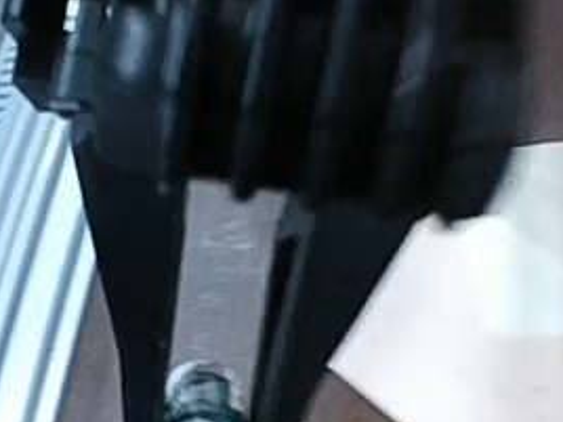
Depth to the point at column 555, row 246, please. about 34.0cm
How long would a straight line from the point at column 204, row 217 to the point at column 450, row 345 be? about 15.0cm
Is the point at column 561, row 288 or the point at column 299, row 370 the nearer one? the point at column 299, row 370
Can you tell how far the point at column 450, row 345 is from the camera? about 33.2cm
